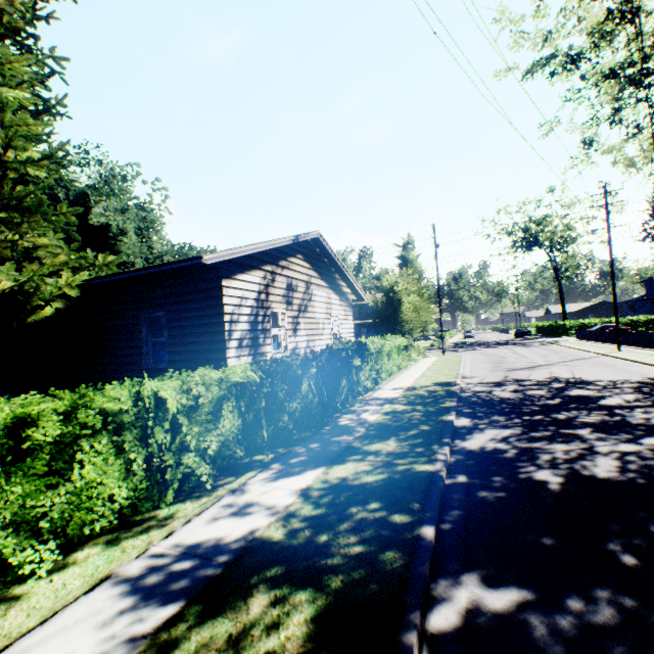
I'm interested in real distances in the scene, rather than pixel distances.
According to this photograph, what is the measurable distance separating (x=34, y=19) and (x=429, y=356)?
2939cm

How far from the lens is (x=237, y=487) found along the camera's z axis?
5.60 meters

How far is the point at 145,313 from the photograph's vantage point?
31.7ft

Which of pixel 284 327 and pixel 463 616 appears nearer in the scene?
pixel 463 616

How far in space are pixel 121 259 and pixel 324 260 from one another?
7.85 metres

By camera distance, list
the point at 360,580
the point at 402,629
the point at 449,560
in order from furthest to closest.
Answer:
the point at 449,560 > the point at 360,580 > the point at 402,629

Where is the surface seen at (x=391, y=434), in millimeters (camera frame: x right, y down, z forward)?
(1566, 2601, 7891)

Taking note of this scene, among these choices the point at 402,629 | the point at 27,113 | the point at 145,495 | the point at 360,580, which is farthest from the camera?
the point at 27,113

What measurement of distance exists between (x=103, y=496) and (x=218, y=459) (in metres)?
1.99

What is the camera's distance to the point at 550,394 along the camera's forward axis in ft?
37.6

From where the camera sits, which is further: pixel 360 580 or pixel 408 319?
pixel 408 319

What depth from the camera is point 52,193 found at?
28.5m

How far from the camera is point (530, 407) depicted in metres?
9.99

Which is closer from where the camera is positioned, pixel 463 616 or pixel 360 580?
pixel 463 616

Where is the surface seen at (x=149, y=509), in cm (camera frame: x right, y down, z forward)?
(-259, 266, 478)

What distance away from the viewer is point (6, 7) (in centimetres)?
939

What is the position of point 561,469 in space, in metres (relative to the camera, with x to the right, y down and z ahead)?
(4.09, 2.48, 5.70)

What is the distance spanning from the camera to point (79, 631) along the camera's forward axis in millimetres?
2939

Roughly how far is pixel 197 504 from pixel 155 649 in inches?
107

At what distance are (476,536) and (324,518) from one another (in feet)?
6.35

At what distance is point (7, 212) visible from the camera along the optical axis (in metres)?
7.45

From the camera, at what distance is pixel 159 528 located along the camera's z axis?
4676mm

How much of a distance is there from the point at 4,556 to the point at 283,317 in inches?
337
